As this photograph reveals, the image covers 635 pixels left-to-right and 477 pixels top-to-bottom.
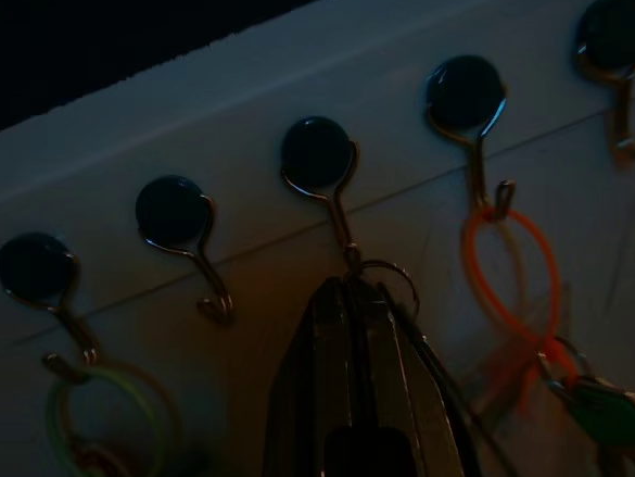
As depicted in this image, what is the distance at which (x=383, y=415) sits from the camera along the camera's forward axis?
0.069 m

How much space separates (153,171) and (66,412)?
0.075m

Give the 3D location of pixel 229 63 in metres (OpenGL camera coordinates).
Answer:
(-0.023, 0.046, -0.114)

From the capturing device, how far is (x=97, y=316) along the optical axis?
0.398 feet

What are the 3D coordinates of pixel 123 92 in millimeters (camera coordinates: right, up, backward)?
(-51, 38, -114)

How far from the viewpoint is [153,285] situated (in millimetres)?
120

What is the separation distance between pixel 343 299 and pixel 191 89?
0.067 meters

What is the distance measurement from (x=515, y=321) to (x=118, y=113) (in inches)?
4.94

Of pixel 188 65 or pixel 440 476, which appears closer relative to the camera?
pixel 440 476

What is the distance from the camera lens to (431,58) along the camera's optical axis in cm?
11.4

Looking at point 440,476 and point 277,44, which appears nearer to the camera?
point 440,476

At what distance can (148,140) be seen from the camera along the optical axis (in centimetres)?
11.4

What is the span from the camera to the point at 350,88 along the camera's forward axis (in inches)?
4.51

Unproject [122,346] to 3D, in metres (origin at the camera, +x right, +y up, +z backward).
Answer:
(-0.056, -0.031, -0.124)

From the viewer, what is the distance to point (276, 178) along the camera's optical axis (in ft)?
0.385

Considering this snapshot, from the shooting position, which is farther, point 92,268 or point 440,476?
point 92,268

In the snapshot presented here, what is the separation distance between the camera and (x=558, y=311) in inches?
5.14

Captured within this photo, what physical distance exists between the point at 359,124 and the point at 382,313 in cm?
5.4

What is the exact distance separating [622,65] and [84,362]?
0.551 ft

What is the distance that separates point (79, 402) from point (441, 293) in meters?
0.109

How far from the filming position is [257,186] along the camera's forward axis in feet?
0.384
